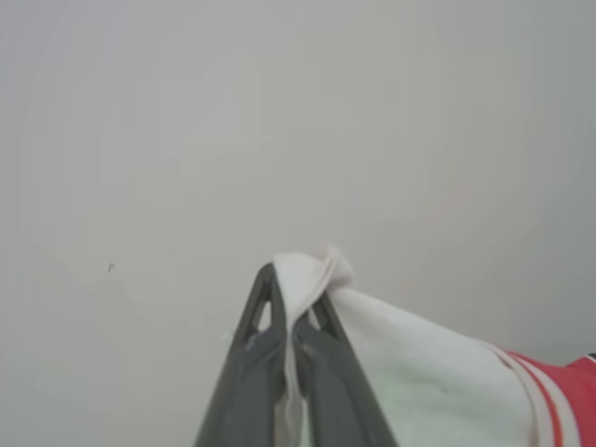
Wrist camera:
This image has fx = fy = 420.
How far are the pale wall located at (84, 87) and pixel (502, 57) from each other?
34.8 cm

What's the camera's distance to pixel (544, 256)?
44.6 cm

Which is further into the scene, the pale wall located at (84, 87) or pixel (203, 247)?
pixel (203, 247)

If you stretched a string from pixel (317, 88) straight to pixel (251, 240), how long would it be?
14.5 cm

